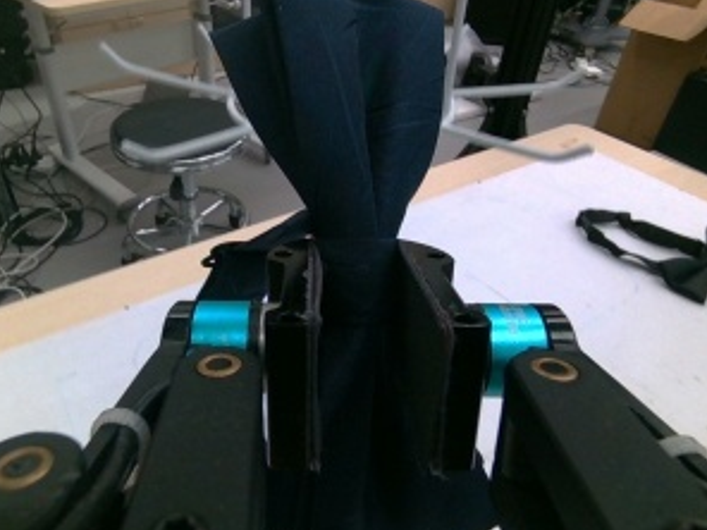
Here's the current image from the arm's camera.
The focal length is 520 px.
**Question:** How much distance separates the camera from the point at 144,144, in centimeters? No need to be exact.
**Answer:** It's about 107 centimeters away.

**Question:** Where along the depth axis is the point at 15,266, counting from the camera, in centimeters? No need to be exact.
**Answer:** I'd say 134 centimeters.

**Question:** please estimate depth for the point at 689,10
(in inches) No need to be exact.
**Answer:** The depth is 76 inches.

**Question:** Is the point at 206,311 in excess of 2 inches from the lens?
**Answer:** Yes

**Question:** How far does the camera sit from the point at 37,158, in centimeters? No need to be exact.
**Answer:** About 174 centimeters.

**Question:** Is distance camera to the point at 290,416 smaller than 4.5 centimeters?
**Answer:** No

